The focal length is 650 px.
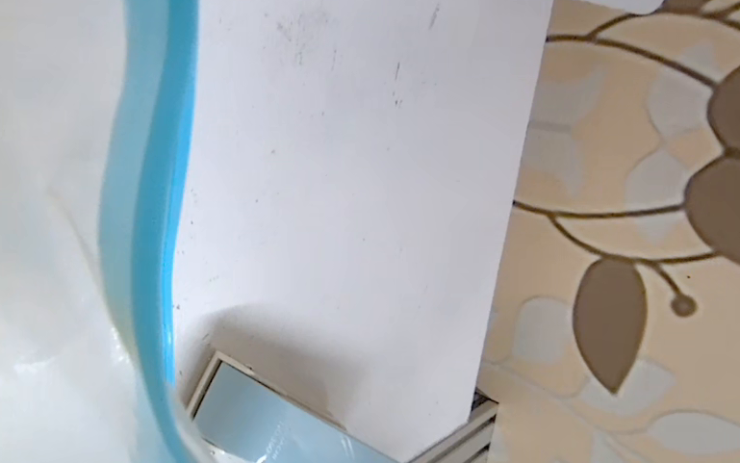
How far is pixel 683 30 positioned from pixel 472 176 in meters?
0.20

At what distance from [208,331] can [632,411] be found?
437 mm

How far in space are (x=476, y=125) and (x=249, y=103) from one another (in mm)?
231

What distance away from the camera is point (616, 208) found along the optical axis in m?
0.60

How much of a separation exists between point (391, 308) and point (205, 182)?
0.657 feet

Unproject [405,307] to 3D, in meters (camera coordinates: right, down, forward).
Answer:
(0.020, 0.051, 0.467)

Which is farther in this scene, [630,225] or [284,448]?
[630,225]

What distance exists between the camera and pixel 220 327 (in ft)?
1.02

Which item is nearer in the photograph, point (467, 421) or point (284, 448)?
point (284, 448)

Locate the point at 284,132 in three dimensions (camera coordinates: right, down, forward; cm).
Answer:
(-4.5, -4.6, 31.8)

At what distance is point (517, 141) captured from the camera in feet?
1.81

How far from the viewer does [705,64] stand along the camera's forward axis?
0.56 meters

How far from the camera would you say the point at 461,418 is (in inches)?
23.60

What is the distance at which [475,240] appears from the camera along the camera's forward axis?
532mm

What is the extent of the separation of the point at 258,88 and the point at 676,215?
405 mm

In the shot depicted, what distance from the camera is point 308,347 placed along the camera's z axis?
0.38 metres

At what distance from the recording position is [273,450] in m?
0.29

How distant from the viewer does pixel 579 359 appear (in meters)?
0.63

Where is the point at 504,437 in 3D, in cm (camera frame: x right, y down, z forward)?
(12.4, 19.2, 67.3)

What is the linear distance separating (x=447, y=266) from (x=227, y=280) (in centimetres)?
23.1
